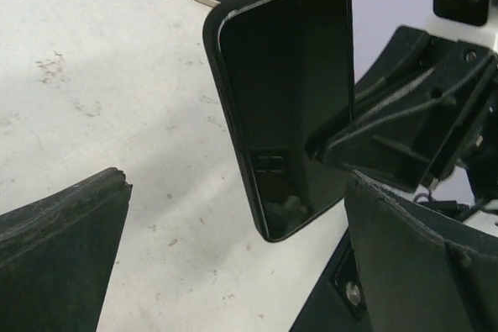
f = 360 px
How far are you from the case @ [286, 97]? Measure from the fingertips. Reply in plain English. 4.9 centimeters, roughly.
